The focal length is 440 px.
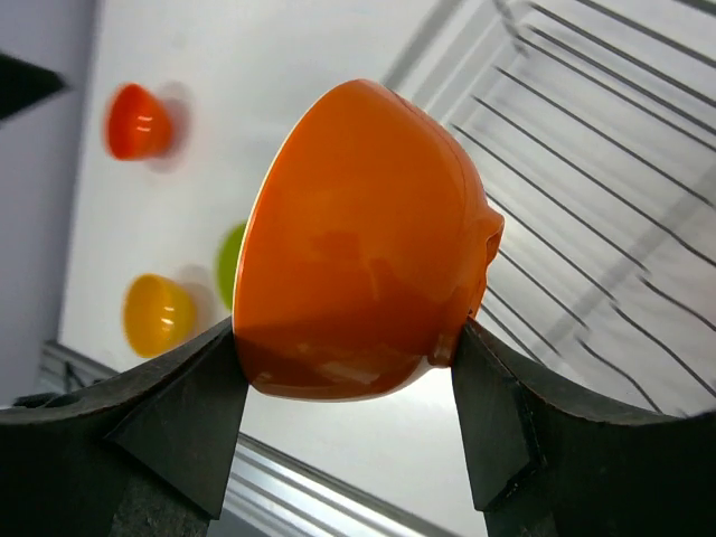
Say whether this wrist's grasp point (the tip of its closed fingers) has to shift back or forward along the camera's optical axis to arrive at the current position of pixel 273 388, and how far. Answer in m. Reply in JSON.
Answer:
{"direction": "back", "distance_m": 0.025}

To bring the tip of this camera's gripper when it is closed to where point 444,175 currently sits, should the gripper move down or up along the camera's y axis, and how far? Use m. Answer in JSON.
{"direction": "up", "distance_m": 0.044}

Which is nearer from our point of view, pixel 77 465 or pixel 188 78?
pixel 77 465

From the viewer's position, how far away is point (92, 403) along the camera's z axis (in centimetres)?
7.3

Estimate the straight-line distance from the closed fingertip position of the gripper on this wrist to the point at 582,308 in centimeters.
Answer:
28.0

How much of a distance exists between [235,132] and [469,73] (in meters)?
0.321

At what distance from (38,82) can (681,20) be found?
1.681ft

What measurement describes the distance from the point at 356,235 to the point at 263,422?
0.490 metres

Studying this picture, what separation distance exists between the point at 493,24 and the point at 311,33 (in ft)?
0.742

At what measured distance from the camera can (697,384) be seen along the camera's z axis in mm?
317

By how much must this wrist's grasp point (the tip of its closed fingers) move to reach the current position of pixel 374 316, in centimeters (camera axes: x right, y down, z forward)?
(0.7, -0.5, -3.4)

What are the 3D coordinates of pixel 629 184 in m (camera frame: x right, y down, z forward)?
(0.210, -0.066, 0.348)

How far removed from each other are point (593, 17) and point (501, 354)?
387 mm

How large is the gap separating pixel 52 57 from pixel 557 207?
881 mm

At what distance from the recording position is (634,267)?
1.123 feet

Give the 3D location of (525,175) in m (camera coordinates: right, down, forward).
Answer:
(0.142, -0.081, 0.391)

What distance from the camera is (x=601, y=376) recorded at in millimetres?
352

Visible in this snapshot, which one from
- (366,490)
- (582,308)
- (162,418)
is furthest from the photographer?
(366,490)

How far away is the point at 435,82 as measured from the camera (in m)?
0.442

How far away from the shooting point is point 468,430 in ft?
0.384

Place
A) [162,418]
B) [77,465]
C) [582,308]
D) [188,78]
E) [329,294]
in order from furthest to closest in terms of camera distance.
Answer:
[188,78] > [582,308] > [329,294] > [162,418] > [77,465]

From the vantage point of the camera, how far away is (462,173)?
0.419 ft

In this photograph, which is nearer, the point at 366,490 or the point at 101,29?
the point at 366,490

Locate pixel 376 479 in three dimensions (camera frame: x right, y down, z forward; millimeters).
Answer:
(10, 223, 457)

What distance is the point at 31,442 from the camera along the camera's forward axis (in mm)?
50

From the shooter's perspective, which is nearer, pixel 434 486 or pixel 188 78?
pixel 434 486

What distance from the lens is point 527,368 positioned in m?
0.095
